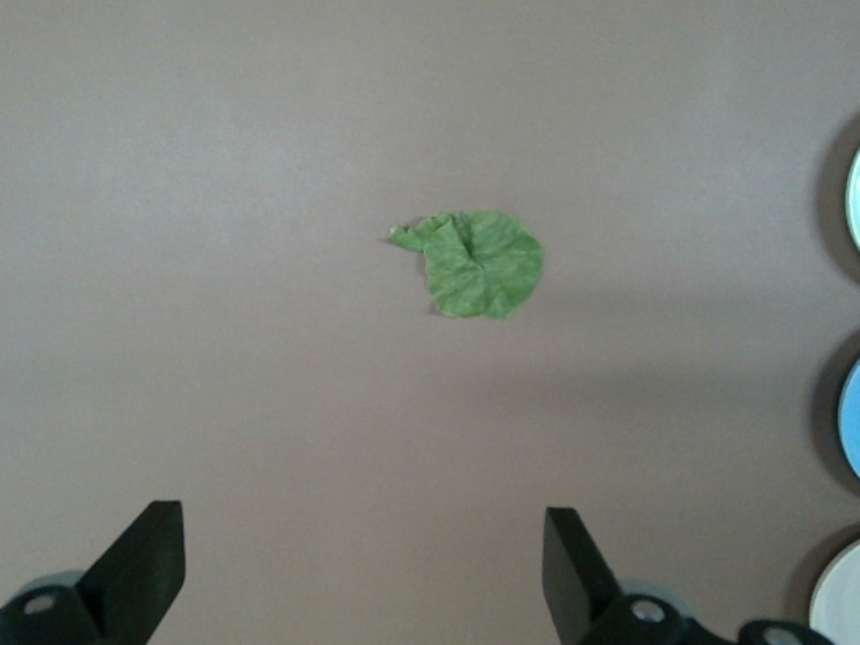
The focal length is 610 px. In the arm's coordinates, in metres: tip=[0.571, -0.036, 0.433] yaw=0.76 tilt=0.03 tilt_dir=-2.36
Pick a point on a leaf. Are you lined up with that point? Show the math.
Leaf: at (484, 258)
Going straight down, the gripper lands at: (408, 329)
Gap right in the picture: about 0.074 m
Gap up in the picture: about 0.068 m
Picture right, in the arm's axes = (cos(yaw), sin(yaw)) = (cos(0.76), sin(0.76)) = (0.725, 0.689)
Picture up, in the arm's axes = (-sin(yaw), cos(yaw)) = (-0.689, 0.725)
Move = gap right * picture right + gap up * picture up = 0.074 * (0.725, 0.689) + 0.068 * (-0.689, 0.725) = (0.007, 0.100) m
Target = tip + move = (0.571, -0.036) + (0.007, 0.100) = (0.578, 0.064) m
Distance to move = sqrt(0.007^2 + 0.100^2) = 0.100 m
Lined up (within 0.02 m)? 0.100 >= 0.02, so no
